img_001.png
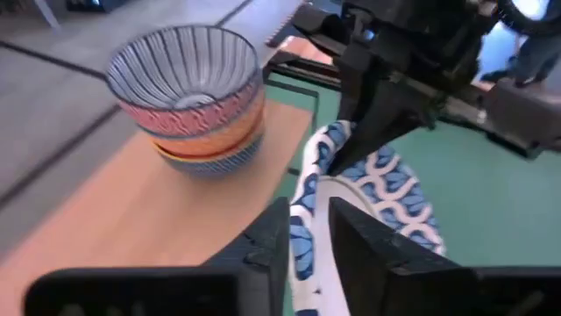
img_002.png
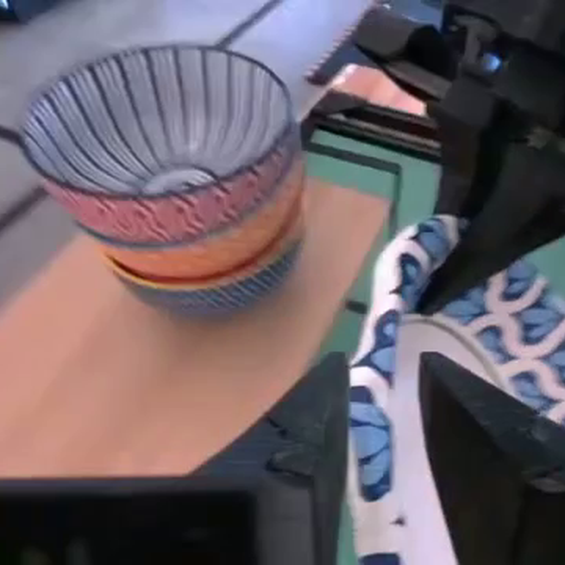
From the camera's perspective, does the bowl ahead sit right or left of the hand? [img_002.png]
Left.
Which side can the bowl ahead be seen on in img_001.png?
Left.
